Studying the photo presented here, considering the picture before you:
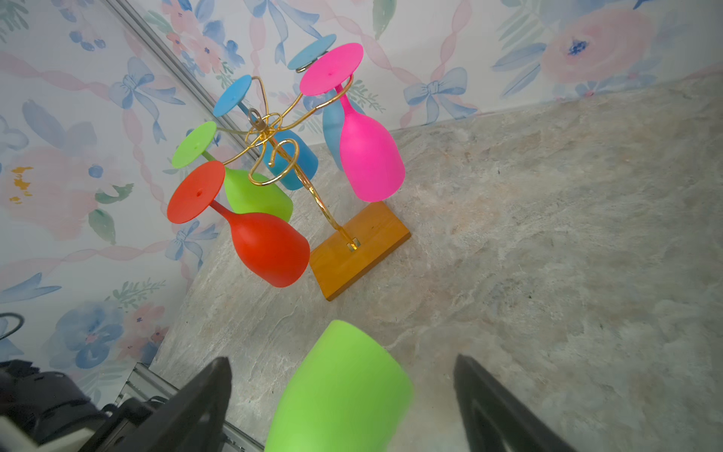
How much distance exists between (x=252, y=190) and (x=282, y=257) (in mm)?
119

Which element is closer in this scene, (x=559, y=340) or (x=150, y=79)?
(x=559, y=340)

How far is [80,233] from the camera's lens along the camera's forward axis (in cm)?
59.3

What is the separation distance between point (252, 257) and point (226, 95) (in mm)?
240

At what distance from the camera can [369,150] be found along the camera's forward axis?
31.6 cm

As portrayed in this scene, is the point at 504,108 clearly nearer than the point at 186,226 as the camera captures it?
Yes

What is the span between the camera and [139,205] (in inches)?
27.47

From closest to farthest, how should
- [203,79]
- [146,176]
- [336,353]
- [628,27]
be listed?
[336,353]
[628,27]
[146,176]
[203,79]

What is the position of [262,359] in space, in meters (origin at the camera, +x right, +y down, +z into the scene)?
(-0.167, 0.261, 0.532)

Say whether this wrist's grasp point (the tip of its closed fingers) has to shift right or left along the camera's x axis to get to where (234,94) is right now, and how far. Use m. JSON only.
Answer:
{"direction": "left", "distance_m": 0.154}

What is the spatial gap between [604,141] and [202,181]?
63.6 cm

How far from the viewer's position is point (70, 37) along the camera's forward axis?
57.7 centimetres

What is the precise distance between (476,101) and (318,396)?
660mm

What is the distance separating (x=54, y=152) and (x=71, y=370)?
1.544ft

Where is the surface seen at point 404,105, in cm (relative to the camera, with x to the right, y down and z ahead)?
(16.1, -29.4, 65.6)

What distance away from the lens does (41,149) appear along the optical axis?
53.7cm

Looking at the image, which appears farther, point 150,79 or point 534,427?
point 150,79

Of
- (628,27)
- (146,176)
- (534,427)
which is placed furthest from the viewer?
(146,176)

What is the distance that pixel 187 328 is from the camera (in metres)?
0.68

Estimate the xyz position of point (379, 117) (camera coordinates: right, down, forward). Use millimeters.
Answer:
(105, -286, 710)

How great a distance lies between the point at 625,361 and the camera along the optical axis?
30.6 centimetres

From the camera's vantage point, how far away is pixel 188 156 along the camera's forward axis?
32.3 cm

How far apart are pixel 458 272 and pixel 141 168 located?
83.0 centimetres

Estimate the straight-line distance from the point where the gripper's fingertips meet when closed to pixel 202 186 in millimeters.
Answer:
244

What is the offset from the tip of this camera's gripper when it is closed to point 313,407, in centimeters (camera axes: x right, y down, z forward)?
(-1.7, 5.5, 6.3)

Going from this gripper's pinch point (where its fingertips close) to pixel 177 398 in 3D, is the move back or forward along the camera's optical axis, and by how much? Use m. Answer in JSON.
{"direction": "back", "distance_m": 0.026}

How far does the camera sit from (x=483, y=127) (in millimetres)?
569
